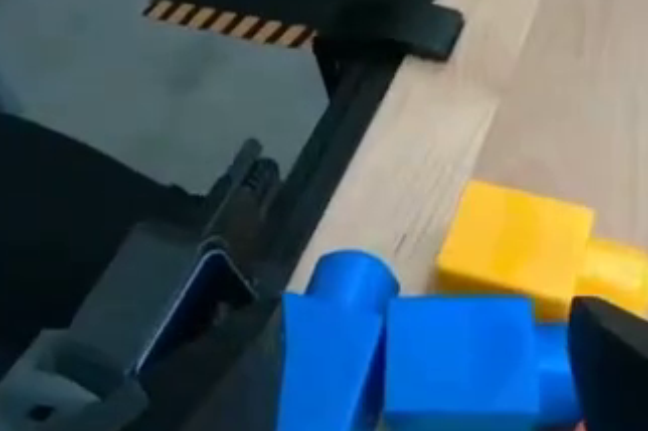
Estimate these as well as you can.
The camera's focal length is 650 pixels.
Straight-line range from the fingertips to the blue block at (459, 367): 5.9 cm.
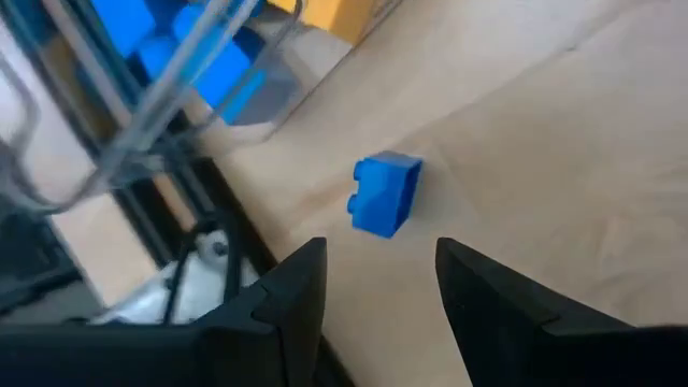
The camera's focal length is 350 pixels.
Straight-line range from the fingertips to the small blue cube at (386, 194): 4.6 cm.
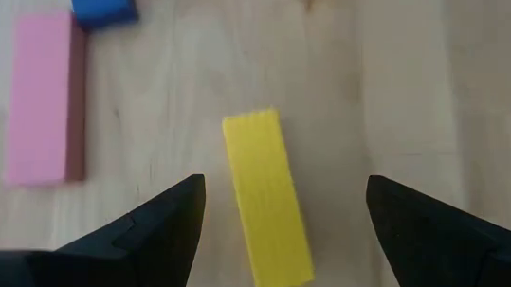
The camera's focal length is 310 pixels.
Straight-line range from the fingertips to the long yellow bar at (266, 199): 1.8 cm.
